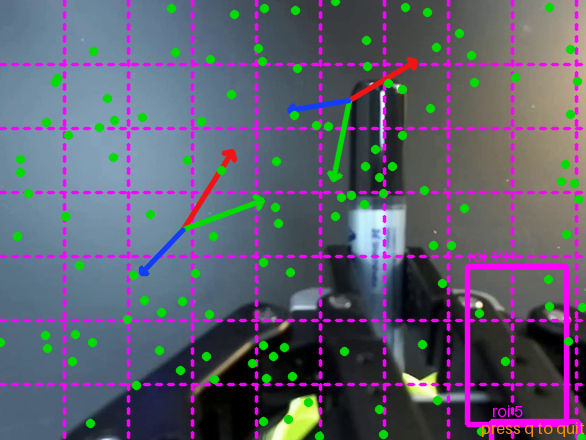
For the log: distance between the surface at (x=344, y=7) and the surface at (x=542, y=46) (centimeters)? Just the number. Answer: 16.3
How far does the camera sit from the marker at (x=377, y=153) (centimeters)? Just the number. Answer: 16.2
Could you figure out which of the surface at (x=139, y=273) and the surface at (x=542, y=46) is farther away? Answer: surface at (x=542, y=46)
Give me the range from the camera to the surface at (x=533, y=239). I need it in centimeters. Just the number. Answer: 36.1
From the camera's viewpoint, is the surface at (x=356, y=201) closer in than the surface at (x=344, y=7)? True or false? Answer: True
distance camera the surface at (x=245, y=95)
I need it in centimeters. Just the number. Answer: 37.8
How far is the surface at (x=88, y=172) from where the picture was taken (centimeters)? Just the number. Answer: 34.4
